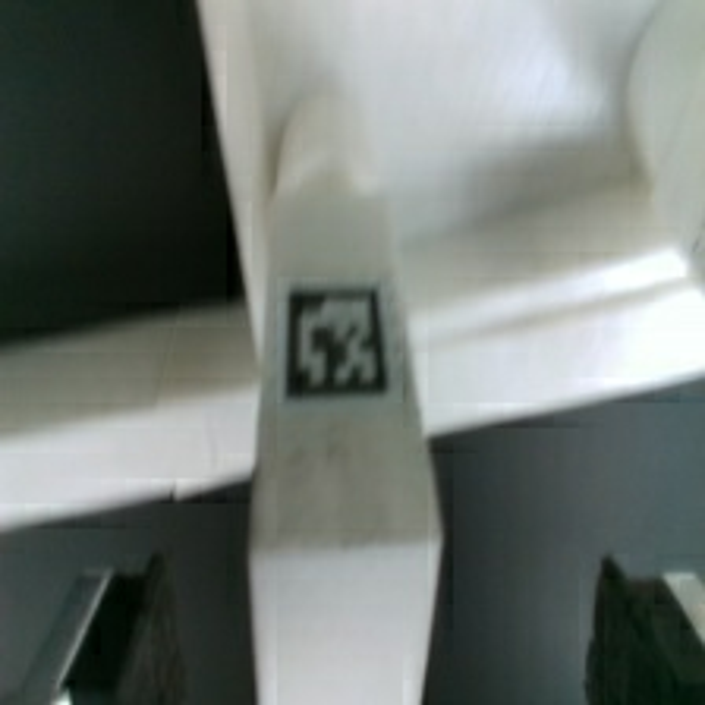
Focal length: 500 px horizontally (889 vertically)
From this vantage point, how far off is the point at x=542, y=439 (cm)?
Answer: 21.8 centimeters
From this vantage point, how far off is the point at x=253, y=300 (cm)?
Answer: 15.0 centimeters
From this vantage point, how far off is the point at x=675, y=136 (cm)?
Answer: 14.0 centimeters
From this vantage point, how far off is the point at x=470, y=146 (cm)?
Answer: 16.7 centimeters
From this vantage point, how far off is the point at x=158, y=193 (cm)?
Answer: 16.8 centimeters
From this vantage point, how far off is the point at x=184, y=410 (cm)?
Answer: 16.5 centimeters
